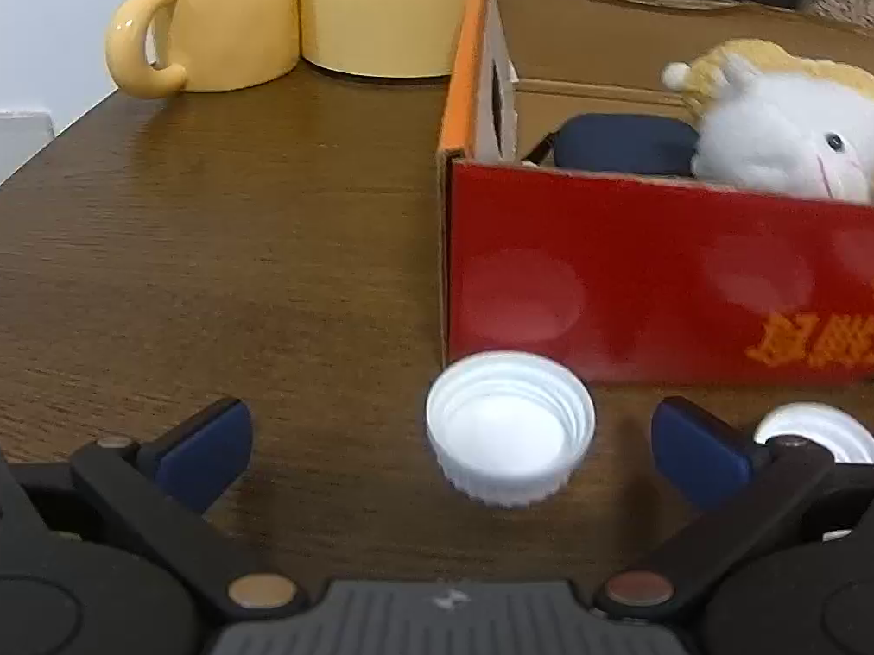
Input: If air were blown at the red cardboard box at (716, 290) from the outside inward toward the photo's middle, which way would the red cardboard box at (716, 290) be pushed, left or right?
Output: left
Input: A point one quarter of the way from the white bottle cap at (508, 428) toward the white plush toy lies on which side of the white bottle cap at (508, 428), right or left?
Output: right
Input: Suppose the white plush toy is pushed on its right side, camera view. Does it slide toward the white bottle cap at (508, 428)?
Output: yes
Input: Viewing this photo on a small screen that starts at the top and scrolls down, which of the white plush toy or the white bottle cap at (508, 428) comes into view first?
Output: the white plush toy
